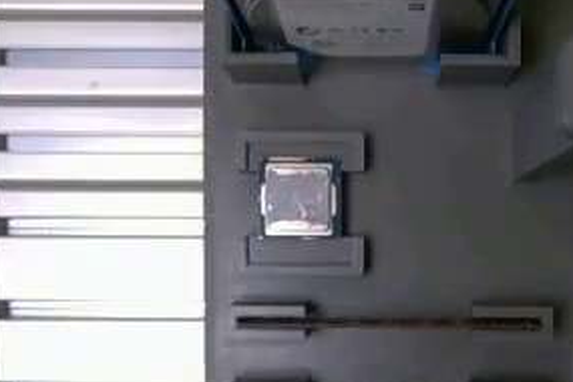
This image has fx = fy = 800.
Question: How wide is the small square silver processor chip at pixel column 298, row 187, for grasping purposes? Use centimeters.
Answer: Roughly 3.5 centimeters.

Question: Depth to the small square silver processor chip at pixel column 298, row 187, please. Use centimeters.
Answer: Roughly 35.4 centimeters.

